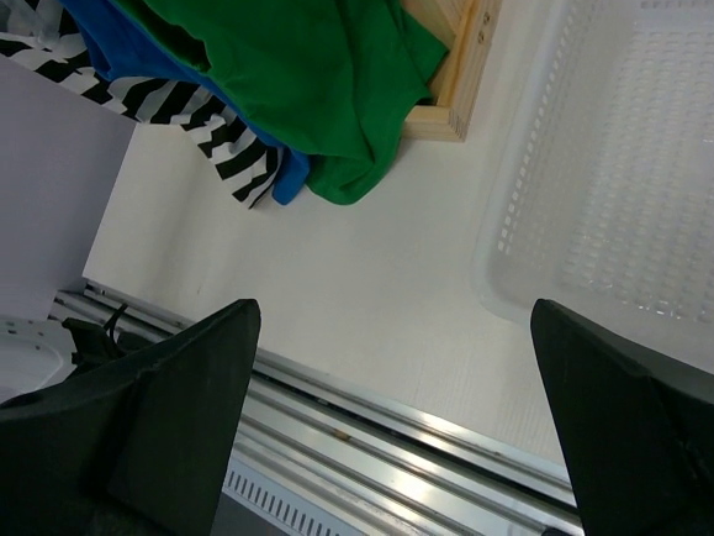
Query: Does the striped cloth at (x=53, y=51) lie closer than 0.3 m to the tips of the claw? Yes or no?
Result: no
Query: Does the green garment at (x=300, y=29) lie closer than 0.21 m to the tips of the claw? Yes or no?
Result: no
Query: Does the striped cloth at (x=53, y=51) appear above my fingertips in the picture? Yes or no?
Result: yes
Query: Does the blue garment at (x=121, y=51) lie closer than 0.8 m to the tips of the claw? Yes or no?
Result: yes
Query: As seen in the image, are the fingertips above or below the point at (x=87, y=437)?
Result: above
